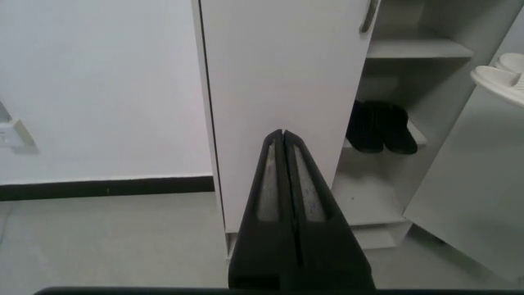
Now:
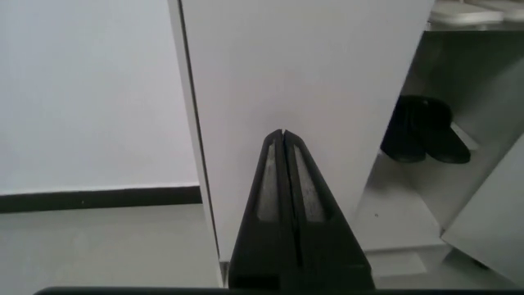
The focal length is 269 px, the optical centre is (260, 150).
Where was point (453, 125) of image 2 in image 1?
[409, 125]
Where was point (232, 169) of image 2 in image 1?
[239, 156]
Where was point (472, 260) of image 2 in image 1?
[433, 236]
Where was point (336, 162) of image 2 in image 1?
[314, 152]
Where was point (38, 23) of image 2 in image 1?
[87, 46]
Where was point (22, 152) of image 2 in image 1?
[63, 147]
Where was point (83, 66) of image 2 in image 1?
[119, 78]
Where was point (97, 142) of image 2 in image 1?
[125, 138]
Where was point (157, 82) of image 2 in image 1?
[177, 90]
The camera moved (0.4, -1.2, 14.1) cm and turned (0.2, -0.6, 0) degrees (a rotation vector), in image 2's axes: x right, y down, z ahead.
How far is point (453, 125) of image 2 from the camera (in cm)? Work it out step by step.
Same point in image 1: (409, 125)
Lens distortion: small
Without the rotation = (409, 125) rotated by (-0.2, 0.6, 0) degrees = (413, 126)
Shift in x = 413 − 453 = -40 px
Pixels from centre = 413 − 260 = 153 px
Depth = (focal length × move right − pixels from centre × move ahead) / shift = (269 × 0.4 − 153 × 14.1) / (-40) = (107.6 − 2157.3) / (-40) = -2049.7 / (-40) = 51.2 cm
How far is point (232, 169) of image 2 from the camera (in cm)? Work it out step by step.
Same point in image 1: (239, 156)
Lens distortion: small
Without the rotation = (239, 156) rotated by (-0.2, 0.6, 0) degrees = (242, 157)
Shift in y = 157 − 169 = -12 px
Pixels from centre = 157 − 150 = 7 px
Depth = (focal length × move down − pixels from centre × move ahead) / shift = (269 × (-1.2) − 7 × 14.1) / (-12) = (-322.8 − 98.7) / (-12) = -421.5 / (-12) = 35.1 cm
